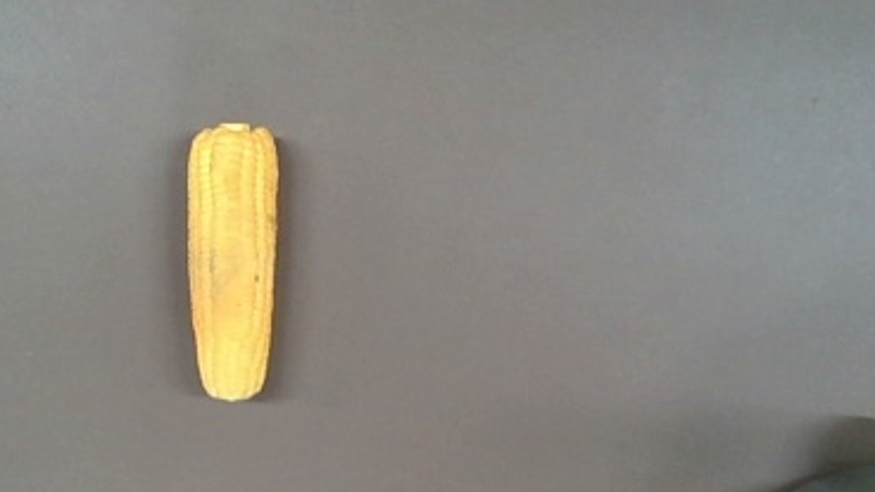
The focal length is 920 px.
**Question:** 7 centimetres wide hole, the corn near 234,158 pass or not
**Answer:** yep

